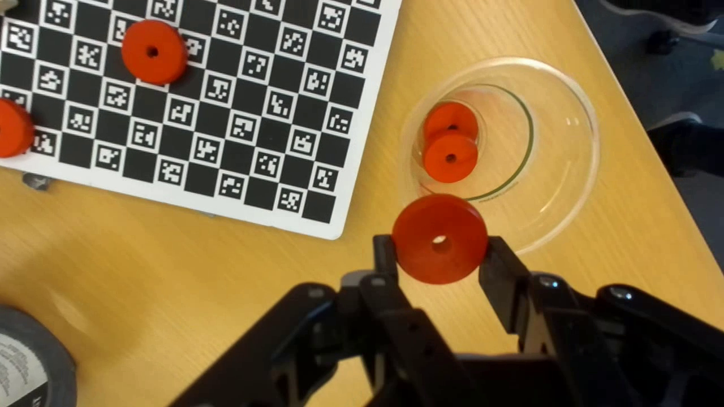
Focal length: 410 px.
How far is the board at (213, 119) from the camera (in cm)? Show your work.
Actual size ≈ 20.7 cm
Edge pixels: (44, 119), (370, 119)
Size in pixels = 370 − 44 = 326 px
Depth = focal length × actual size ÷ size in pixels = 410 × 20.7 ÷ 326 = 26.0 cm
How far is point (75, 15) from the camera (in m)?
0.251
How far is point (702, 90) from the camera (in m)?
1.303
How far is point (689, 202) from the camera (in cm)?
136.0
